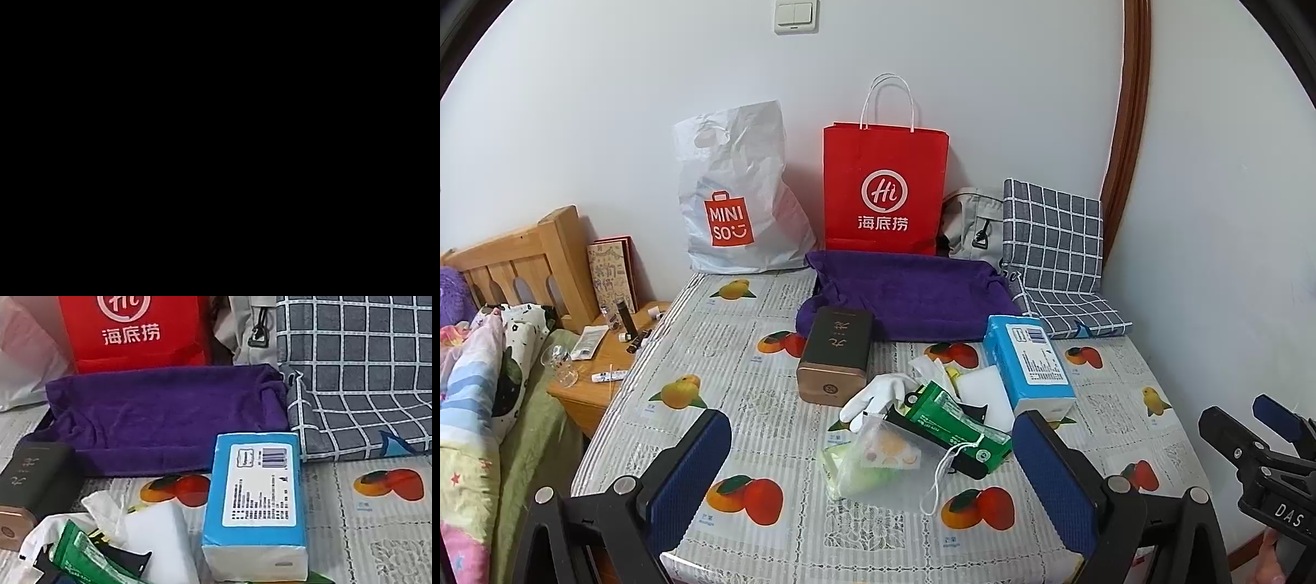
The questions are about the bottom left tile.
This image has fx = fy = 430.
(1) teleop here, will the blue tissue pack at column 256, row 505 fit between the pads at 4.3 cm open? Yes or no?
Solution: no
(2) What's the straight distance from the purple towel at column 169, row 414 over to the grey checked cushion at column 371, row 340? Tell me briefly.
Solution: Around 30.8 cm, point to point.
